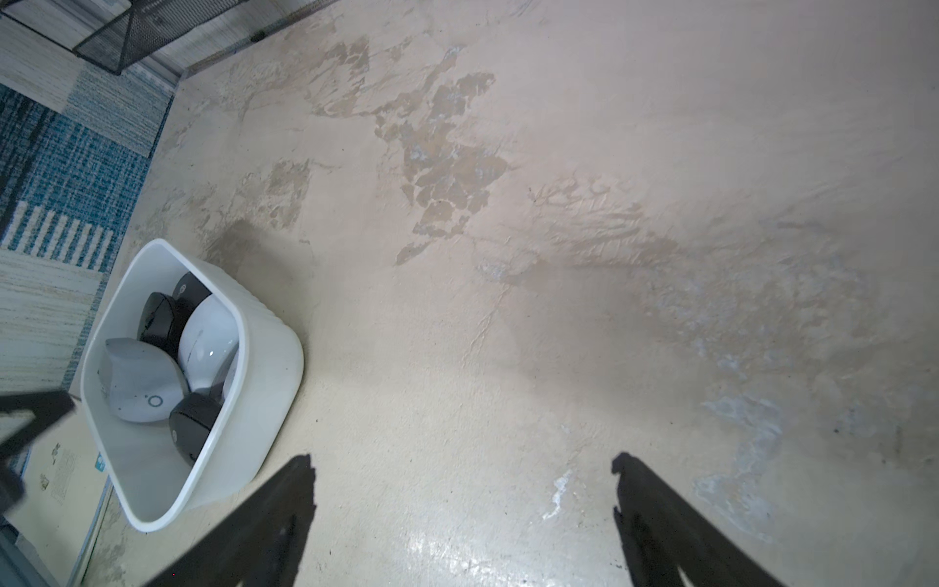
Edge to edge, the white mouse at (142, 375) spans 0.082 metres.
The distance between the camera and the black mouse at (193, 414) comes out to 0.284 metres.
